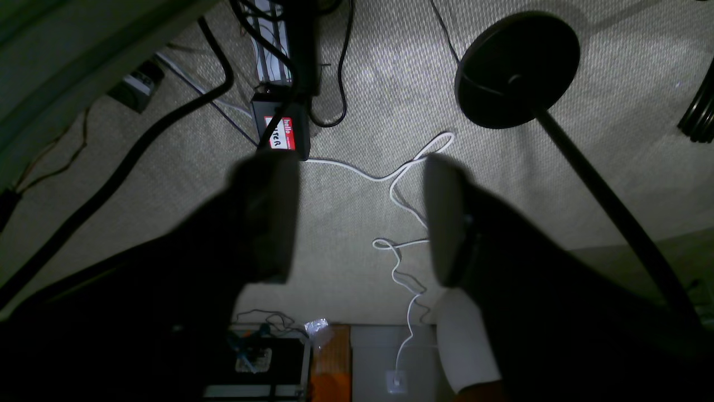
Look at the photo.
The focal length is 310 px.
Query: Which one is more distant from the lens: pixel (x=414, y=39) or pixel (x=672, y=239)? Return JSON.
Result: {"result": "pixel (x=672, y=239)"}
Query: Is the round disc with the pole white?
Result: No, the round disc with the pole is black.
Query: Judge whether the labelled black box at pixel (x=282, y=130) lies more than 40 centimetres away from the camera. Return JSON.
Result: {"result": true}
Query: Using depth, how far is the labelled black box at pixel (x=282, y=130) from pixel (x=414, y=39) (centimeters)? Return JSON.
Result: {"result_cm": 29.3}
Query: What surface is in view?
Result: It is a greyish, woven-looking fabric or carpet surface with cables lying on it.
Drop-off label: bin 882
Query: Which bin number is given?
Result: The label gives bin 882.
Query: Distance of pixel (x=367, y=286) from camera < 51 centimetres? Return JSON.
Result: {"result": false}
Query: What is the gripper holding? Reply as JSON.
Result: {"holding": null}
